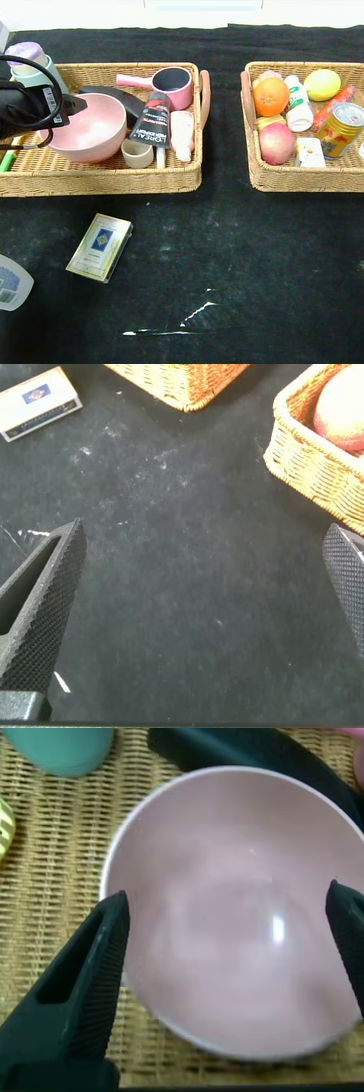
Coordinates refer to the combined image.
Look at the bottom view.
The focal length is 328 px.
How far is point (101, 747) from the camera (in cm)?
23.0
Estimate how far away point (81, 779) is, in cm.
24.5
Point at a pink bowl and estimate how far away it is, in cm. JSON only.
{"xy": [237, 910], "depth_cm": 23.9}
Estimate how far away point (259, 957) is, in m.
0.23
